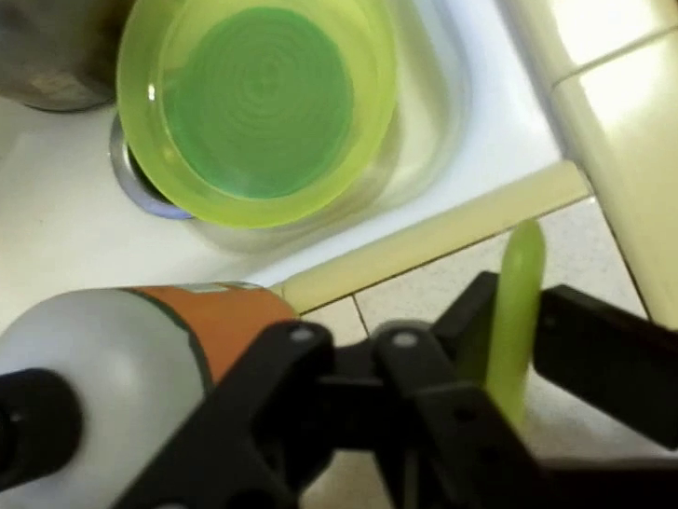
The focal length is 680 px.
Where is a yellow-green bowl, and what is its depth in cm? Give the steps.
Location: (256, 54)
Edges: (117, 73), (395, 73)
Span in pixels = 395 - 117 = 278 px
Real span ≈ 17.9 cm
Distance from the camera = focal length * real span / span in pixels = 680 * 17.9 / 278 = 43.8 cm
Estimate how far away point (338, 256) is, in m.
0.310
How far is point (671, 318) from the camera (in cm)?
25.5
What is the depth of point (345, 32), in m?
0.422
